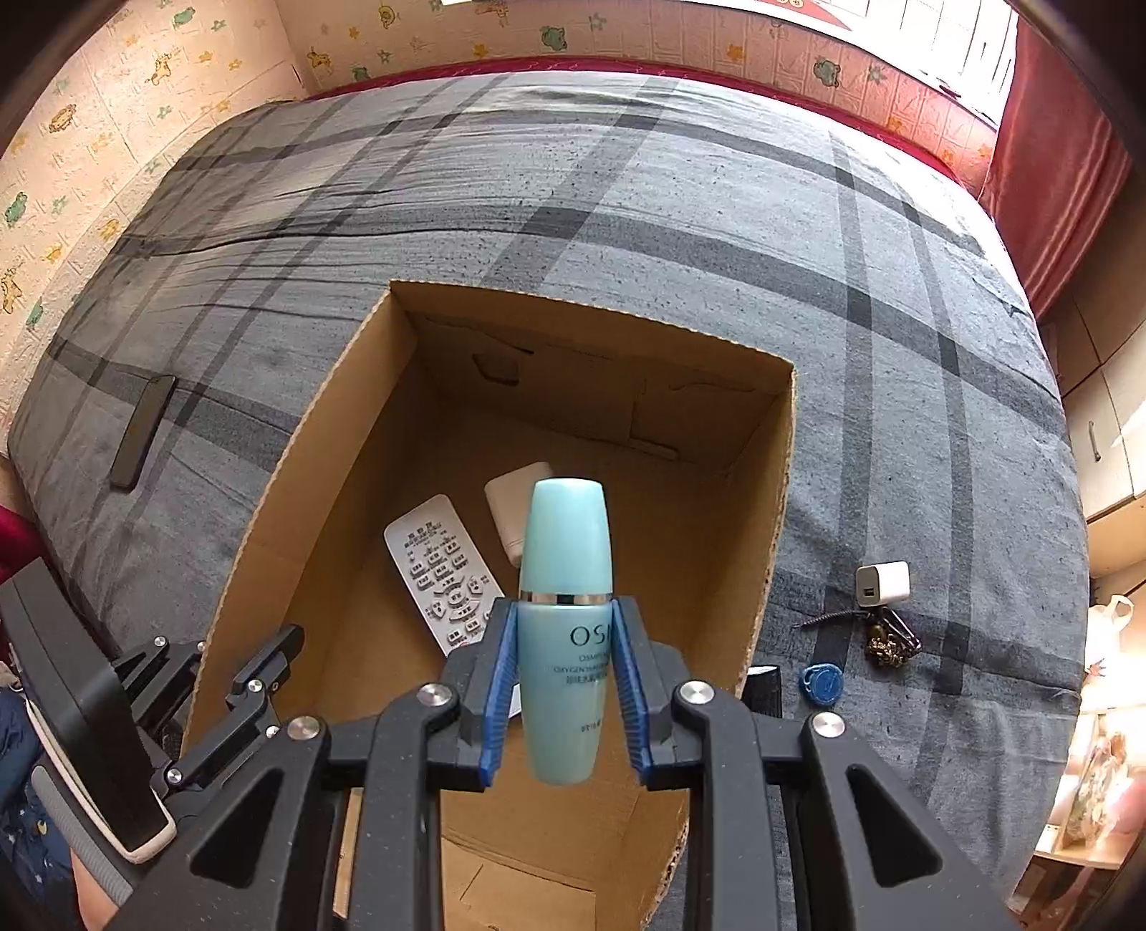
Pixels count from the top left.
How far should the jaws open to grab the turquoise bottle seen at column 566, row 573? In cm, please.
2.4

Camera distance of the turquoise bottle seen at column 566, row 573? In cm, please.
11.0

